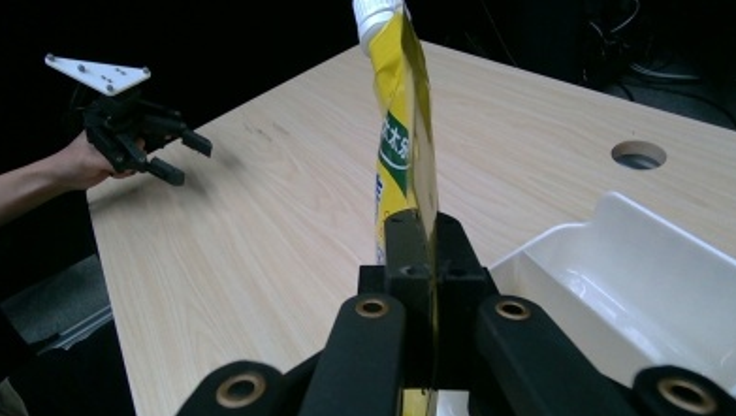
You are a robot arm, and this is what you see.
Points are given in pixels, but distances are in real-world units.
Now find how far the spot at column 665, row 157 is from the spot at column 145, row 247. Approximately 58.7 centimetres.
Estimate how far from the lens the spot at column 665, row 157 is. Depth: 40.4 centimetres.
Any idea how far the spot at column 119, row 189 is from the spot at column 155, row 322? My estimate is 30.0 centimetres.
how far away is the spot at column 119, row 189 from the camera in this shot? Roughly 62.0 centimetres from the viewpoint.
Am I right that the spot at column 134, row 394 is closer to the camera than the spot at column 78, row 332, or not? Yes
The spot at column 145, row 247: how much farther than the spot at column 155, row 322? It's 9.1 centimetres deeper.
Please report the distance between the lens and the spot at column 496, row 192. The depth is 42.3 centimetres.
